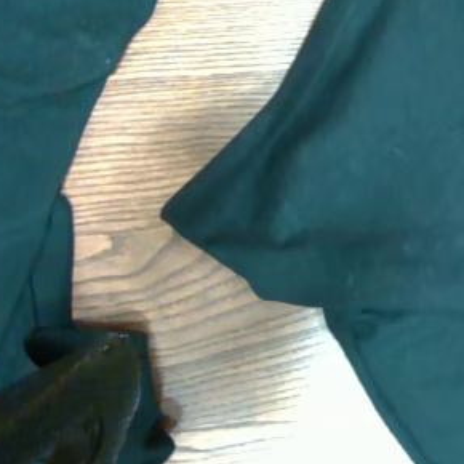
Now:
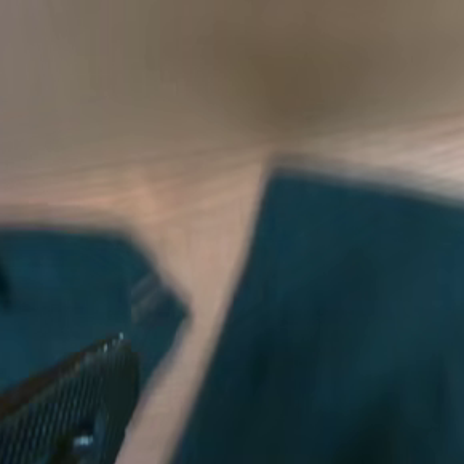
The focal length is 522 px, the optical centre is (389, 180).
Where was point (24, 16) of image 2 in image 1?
out of view
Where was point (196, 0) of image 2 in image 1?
out of view
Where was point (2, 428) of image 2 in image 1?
on the gripper
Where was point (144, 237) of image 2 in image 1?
out of view
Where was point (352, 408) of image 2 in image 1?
[339, 81]
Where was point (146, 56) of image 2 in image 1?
out of view
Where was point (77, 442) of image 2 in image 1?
on the gripper
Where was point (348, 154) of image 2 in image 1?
out of view
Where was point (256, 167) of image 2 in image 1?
out of view
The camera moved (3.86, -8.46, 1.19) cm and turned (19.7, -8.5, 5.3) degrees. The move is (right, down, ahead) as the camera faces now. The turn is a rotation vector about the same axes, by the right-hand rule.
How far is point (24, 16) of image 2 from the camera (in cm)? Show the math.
Match in image 1: out of view, so can't triangulate
Estimated depth ≈ 17.2 cm
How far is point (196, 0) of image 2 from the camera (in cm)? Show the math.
Match in image 1: out of view, so can't triangulate
Estimated depth ≈ 18.0 cm
